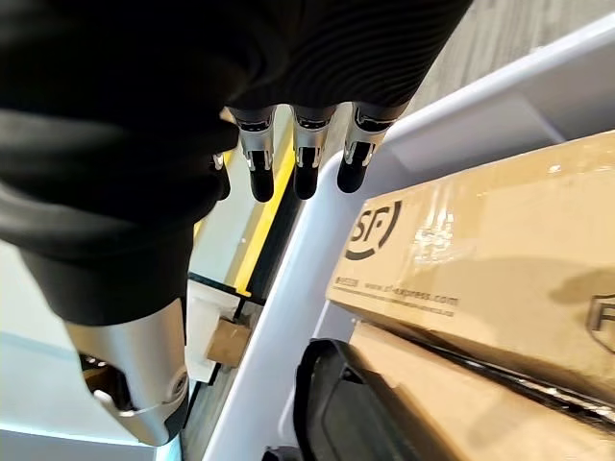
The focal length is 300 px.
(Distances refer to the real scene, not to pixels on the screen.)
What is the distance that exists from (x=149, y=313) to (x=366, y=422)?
0.762 feet

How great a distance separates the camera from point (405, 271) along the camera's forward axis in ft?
0.793

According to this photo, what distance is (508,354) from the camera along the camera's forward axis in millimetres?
163

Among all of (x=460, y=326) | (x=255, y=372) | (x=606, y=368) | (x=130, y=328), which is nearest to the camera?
(x=130, y=328)

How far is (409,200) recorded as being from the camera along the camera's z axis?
269 mm

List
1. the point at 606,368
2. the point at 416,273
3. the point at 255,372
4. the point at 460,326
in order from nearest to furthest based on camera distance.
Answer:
the point at 606,368
the point at 460,326
the point at 416,273
the point at 255,372

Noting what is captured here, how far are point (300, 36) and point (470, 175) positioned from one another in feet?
0.667

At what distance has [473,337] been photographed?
178 millimetres

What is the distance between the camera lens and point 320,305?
40.7 cm

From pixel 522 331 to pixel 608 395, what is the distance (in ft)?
0.131

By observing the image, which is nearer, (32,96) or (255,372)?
(32,96)

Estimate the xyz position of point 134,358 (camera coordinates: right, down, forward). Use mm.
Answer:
(-35, 25, 67)

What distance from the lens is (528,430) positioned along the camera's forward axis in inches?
6.40

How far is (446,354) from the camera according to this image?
0.223 m

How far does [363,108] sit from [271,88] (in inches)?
1.91

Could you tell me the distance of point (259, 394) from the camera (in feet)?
1.313

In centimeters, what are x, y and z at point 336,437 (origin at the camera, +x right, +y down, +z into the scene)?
(3.9, 17.0, 26.8)

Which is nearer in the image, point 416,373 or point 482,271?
point 482,271

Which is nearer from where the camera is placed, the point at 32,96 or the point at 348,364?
the point at 32,96

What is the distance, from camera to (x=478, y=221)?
8.06 inches

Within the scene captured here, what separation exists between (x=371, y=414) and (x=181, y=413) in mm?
195

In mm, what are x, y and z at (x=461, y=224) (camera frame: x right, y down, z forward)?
(119, -15, 215)
